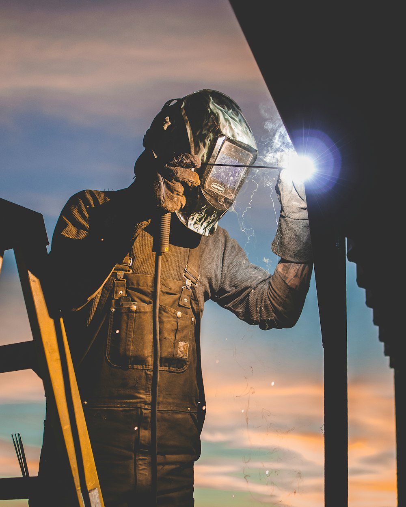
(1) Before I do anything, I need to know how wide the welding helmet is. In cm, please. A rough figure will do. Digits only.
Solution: 24
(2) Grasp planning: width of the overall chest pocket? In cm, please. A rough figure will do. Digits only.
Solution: 19
